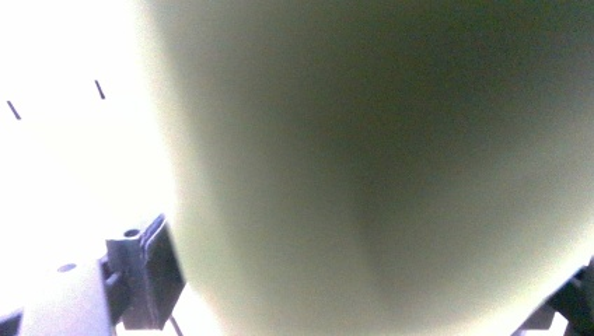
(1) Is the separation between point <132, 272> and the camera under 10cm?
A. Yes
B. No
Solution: A.
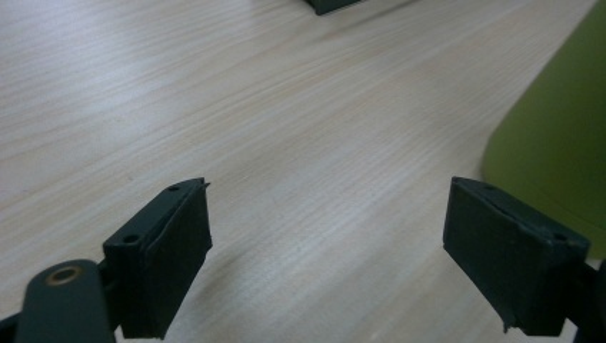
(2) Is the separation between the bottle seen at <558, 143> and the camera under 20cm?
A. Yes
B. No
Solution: A.
